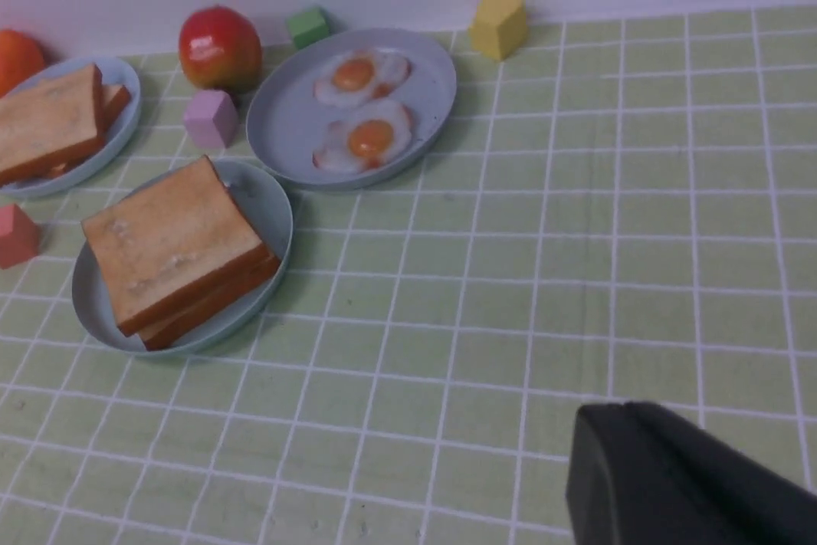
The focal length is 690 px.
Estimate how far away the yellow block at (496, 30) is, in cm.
57.3
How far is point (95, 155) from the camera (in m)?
0.647
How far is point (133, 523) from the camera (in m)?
0.443
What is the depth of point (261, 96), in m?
0.632
